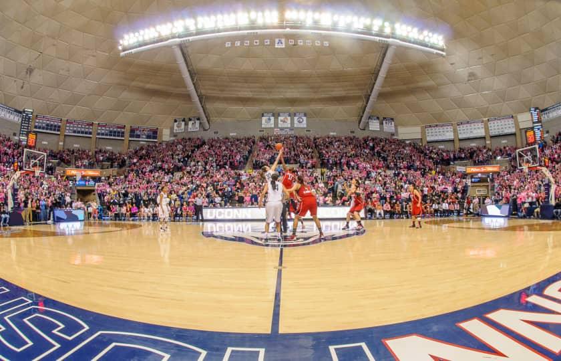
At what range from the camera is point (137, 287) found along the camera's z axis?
353 cm

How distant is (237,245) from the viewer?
7086 mm

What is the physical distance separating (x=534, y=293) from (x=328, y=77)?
30554 mm

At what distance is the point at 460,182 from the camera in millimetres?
26891

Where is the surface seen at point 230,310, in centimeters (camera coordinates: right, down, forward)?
(-46, 120, 276)

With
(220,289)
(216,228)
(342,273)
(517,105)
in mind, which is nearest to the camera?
(220,289)

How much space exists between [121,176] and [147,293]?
3312 centimetres

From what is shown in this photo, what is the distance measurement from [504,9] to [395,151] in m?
14.5

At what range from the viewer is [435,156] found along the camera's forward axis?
33.2 m

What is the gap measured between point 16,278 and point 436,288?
5222mm

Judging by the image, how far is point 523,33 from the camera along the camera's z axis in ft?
83.7

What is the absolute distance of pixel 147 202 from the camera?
71.8 ft

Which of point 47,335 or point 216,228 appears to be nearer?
point 47,335

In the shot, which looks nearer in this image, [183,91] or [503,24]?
[503,24]

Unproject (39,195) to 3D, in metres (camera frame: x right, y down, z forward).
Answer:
(-16.69, 1.04, 20.73)

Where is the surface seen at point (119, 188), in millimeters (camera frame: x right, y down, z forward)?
(-13708, 655, 25594)

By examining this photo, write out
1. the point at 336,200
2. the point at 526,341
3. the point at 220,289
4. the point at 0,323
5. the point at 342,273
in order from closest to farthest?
1. the point at 526,341
2. the point at 0,323
3. the point at 220,289
4. the point at 342,273
5. the point at 336,200

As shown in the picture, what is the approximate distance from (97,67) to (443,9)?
102ft

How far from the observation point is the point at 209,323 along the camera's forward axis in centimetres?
246

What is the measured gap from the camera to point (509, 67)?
28.4 m

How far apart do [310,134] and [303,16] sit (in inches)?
576

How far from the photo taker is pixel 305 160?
94.7 ft

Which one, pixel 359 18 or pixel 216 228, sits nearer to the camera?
pixel 216 228
